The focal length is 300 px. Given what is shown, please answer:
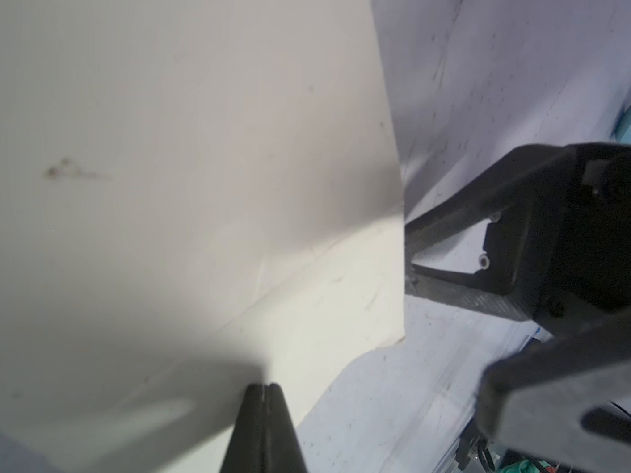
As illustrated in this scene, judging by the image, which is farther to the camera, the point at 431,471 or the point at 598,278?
the point at 431,471

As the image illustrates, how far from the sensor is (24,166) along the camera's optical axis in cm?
3.8

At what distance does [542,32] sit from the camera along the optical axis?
15.4cm

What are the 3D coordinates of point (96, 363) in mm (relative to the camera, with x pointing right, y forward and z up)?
(-46, 56, -25)

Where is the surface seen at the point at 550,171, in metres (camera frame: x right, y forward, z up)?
(0.080, 0.120, 0.021)

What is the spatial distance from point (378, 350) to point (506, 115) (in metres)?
0.12

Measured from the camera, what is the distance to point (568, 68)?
0.20 metres

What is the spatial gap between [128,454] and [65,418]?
2.1 centimetres

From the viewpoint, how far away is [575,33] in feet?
0.60

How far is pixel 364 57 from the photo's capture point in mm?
77

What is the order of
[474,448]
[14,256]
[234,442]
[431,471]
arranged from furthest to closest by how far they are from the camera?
[474,448], [431,471], [234,442], [14,256]

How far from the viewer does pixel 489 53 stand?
0.13 metres

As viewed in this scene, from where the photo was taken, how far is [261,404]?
0.08 meters

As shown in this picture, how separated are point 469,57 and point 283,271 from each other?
9.9cm

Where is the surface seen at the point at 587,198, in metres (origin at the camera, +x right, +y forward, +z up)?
(0.097, 0.128, 0.013)

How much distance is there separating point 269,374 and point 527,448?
6.3 cm

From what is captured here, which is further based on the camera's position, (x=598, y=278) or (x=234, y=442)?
(x=598, y=278)

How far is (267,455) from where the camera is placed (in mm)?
68

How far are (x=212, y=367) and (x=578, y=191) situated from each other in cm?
14.1

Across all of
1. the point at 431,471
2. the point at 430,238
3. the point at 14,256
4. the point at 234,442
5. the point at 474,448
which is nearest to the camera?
the point at 14,256

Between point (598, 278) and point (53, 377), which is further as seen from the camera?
point (598, 278)

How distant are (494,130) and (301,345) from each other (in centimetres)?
12.8

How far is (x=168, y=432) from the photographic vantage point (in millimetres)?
75
